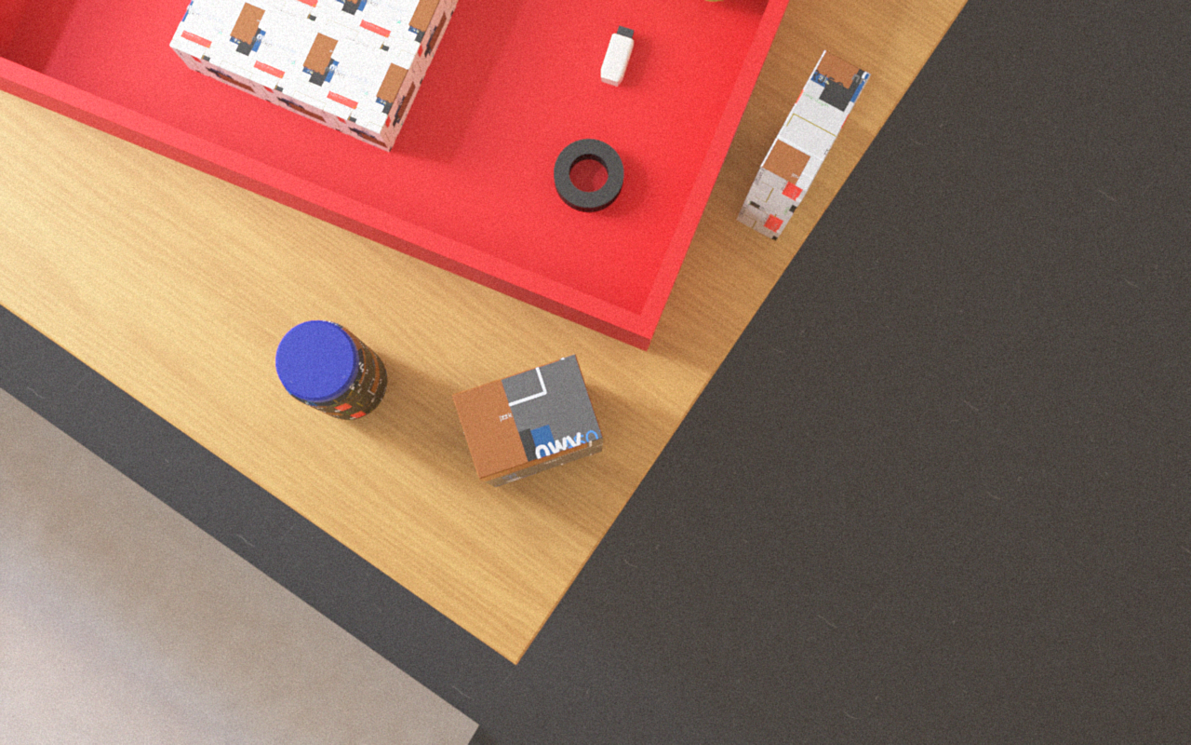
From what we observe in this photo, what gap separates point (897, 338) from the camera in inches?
78.10

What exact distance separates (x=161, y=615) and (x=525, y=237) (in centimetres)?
53.6

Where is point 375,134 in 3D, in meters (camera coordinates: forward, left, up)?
(1.125, 0.174, 0.188)

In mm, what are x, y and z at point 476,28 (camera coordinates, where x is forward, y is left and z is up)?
(1182, 99, 286)

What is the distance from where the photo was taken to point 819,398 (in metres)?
1.974

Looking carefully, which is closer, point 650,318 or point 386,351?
point 650,318

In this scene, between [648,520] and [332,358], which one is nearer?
[332,358]

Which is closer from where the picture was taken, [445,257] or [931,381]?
[445,257]

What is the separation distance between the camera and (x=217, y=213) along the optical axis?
3.828 feet

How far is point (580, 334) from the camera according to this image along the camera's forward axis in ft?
3.794

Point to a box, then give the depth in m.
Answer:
[529, 422], 0.985 m

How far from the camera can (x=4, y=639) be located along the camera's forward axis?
100.7cm

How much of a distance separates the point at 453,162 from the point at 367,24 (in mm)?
129

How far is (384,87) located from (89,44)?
0.873 ft

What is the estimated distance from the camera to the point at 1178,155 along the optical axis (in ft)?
6.611

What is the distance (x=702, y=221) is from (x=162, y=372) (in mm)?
456

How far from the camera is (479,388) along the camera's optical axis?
3.241 feet

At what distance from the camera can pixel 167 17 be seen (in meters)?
1.183
